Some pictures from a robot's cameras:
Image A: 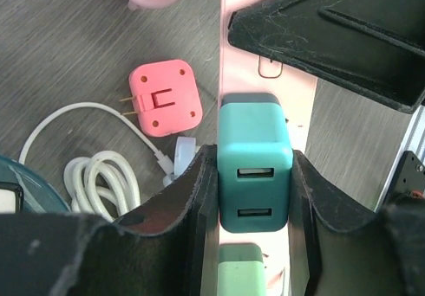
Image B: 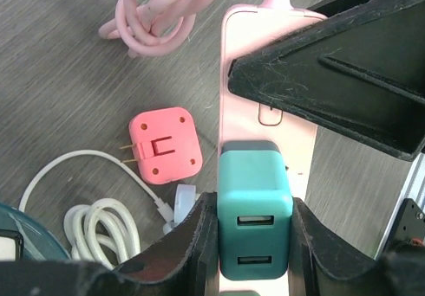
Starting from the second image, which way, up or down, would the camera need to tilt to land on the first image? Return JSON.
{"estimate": "down"}
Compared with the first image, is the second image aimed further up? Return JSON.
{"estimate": "yes"}
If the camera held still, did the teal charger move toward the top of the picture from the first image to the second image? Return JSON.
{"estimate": "no"}
